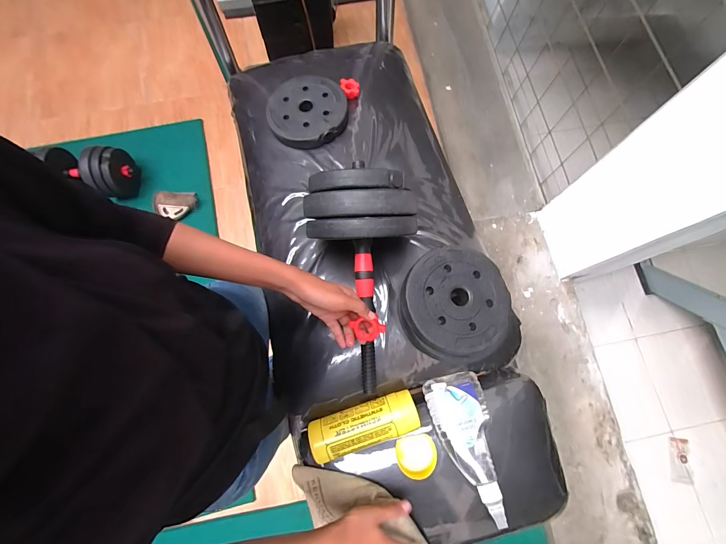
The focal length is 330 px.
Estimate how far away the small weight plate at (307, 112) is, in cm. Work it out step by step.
Edge pixels: (265, 112), (348, 112)
Actual size ≈ 17.8 cm
Size in pixels = 348 - 265 = 83 px
Distance = focal length · actual size / size in pixels = 330 · 17.8 / 83 = 70.8 cm
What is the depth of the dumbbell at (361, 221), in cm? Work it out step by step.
Edge pixels: (308, 180), (375, 370)
Actual size ≈ 31.8 cm
Size in pixels = √((375 - 308)² + (370 - 180)²) = 201 px
Distance = focal length · actual size / size in pixels = 330 · 31.8 / 201 = 52.2 cm
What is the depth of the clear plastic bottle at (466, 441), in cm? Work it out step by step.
Edge pixels: (448, 374), (497, 529)
Actual size ≈ 26.4 cm
Size in pixels = √((497 - 448)² + (529 - 374)²) = 163 px
Distance = focal length · actual size / size in pixels = 330 · 26.4 / 163 = 53.4 cm
